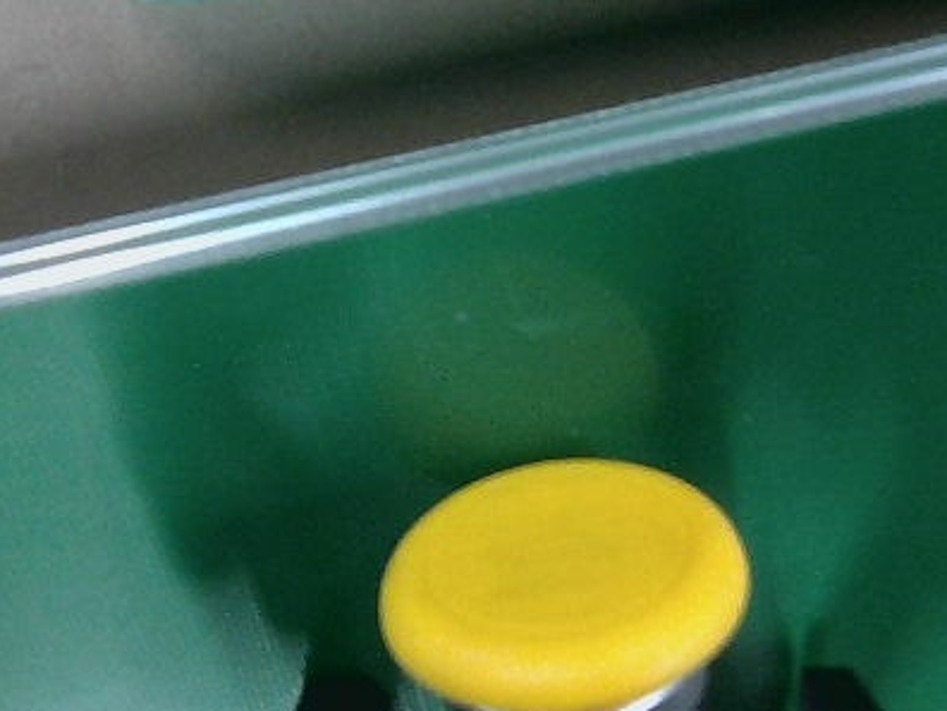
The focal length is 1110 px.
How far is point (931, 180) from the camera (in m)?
0.126
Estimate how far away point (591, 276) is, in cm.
12.7
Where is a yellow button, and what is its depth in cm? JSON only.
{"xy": [567, 587], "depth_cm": 11.8}
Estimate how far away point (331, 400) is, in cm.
13.0
